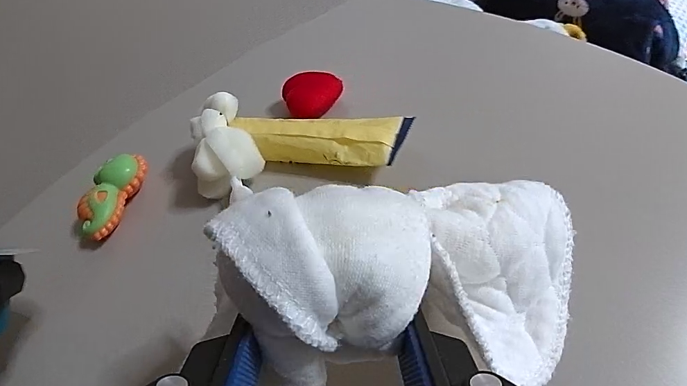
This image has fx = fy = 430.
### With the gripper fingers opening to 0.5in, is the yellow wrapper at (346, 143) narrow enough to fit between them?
no

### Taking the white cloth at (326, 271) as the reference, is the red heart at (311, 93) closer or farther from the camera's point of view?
farther

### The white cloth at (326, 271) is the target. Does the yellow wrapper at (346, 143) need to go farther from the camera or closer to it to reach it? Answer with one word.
closer

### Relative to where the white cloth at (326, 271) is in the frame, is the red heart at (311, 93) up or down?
up

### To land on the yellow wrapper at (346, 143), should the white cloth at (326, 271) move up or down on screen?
up

